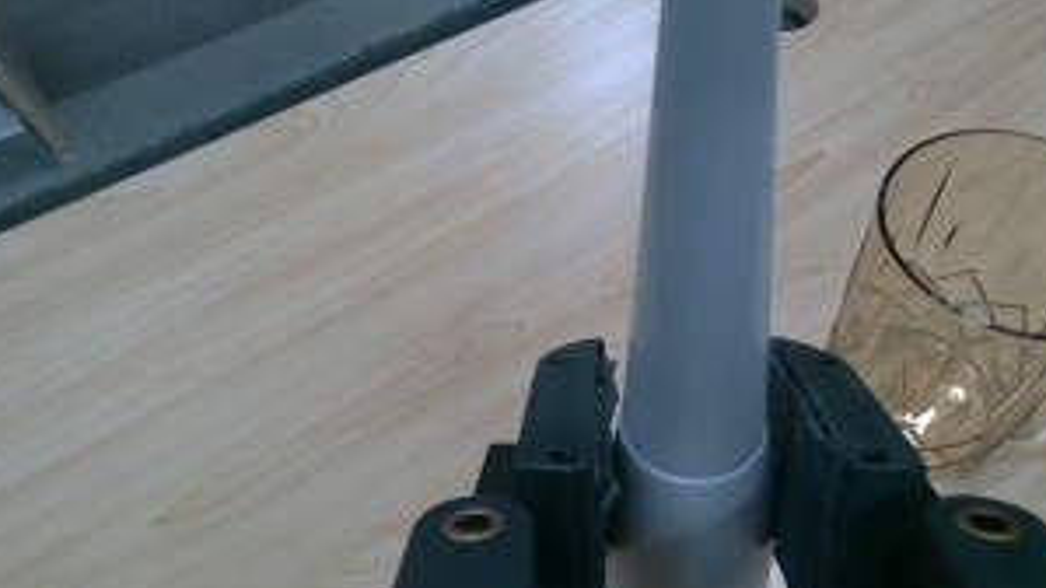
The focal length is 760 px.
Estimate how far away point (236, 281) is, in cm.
33.3
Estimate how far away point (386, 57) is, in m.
1.35
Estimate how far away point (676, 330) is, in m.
0.09
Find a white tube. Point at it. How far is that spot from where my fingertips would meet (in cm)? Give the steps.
Where the fingertips would meet: pixel (673, 411), depth ~ 11.4 cm
White tube: pixel (687, 561), depth ~ 9.2 cm
Forward = object depth - fingertip depth = 9.2 - 11.4 = -2.2 cm
Right of the fingertips ~ 0.0 cm
Down from the fingertips ~ 1.7 cm
Distance = sqrt(forward**2 + right**2 + down**2) = sqrt((-2.2)**2 + 0.0**2 + 1.7**2) = 2.8 cm
